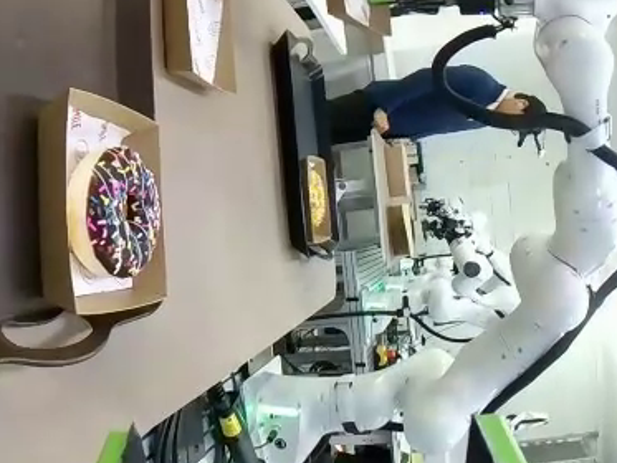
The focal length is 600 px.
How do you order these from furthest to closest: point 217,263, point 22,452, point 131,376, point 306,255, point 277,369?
point 277,369, point 306,255, point 217,263, point 131,376, point 22,452

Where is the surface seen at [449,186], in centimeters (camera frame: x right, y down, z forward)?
(122.1, -39.8, 511.1)

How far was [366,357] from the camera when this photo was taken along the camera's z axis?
2.725 m

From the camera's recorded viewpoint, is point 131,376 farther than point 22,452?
Yes

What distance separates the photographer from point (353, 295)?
2743 millimetres

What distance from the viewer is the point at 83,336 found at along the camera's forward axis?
39.7cm

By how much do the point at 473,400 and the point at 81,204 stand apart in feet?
2.692

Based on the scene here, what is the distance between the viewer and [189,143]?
2.095 ft

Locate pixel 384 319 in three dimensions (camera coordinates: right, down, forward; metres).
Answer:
(0.388, 0.452, 3.023)

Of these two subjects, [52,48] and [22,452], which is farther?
[52,48]

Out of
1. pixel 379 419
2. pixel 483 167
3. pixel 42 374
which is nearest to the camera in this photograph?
pixel 42 374

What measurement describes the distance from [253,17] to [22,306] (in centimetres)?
68.3

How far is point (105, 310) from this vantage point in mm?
391

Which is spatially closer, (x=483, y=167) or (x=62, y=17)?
(x=62, y=17)

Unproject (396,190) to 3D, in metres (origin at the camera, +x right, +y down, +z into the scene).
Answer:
(0.406, -0.188, 2.756)

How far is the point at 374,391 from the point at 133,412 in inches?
28.50

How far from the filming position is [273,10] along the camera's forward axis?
1.015 meters

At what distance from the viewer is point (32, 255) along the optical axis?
0.361 meters

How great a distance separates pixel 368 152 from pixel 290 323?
1.893m

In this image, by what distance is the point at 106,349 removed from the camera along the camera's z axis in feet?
1.433

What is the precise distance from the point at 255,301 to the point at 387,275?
2.454 m

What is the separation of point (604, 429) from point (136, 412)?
546.2 centimetres

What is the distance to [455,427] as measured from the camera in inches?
39.72
